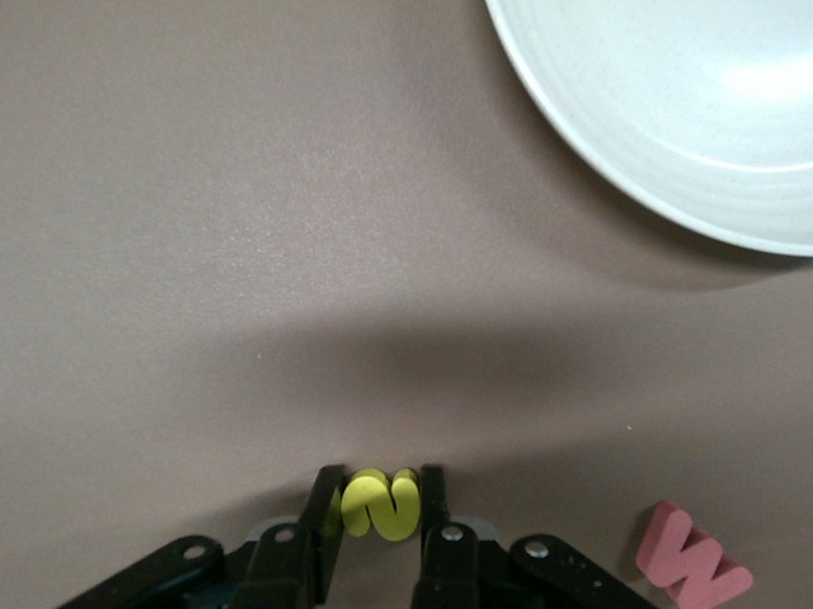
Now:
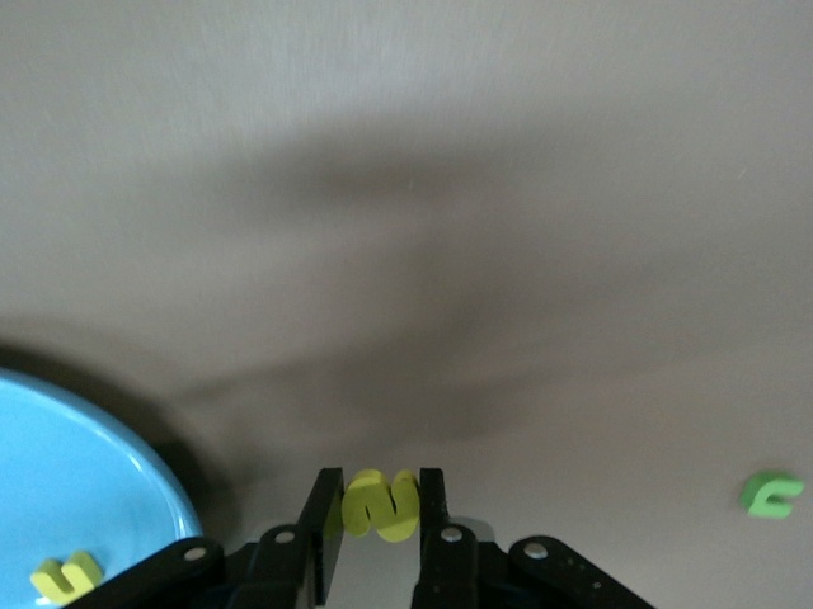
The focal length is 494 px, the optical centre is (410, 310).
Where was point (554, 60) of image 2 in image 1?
[1, 219]
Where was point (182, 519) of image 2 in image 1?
out of view
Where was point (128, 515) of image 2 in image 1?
out of view
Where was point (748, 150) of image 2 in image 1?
[262, 335]
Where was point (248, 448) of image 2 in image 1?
out of view
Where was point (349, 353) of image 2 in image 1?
out of view
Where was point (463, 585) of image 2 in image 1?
on the gripper
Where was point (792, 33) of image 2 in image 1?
[286, 209]
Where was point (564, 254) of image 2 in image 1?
[31, 450]
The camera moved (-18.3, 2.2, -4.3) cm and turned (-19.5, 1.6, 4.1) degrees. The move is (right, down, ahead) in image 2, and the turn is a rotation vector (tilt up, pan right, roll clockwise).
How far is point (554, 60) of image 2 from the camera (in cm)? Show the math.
Match in image 1: (1, 219)
Lens distortion: small
Corrected for the turn = (1, 219) rotated by (19.5, -1.6, -4.1) degrees = (-89, 57)
Disparity in x = -89 − 554 = -643 px
Pixels from centre = -89 − 410 = -499 px
Depth = (focal length × move right − pixels from centre × move ahead) / disparity = (494 × (-18.3) − (-499) × (-4.3)) / (-643) = (-9040.2 − 2145.7) / (-643) = -11185.9 / (-643) = 17.4 cm
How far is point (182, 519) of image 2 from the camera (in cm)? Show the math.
Match in image 1: out of view, so can't triangulate
Depth by eye ≈ 19.9 cm
